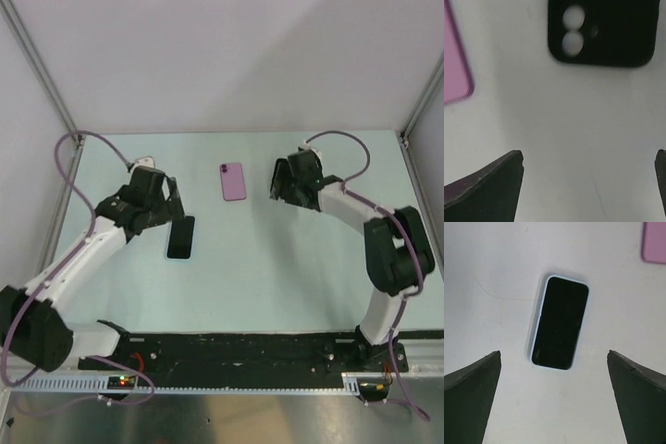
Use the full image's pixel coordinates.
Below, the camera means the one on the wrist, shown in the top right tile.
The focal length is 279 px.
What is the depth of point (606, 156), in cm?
22.1
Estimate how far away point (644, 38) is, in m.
0.197
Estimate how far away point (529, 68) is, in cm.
22.9
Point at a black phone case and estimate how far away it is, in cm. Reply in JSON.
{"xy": [605, 11], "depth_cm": 20.0}
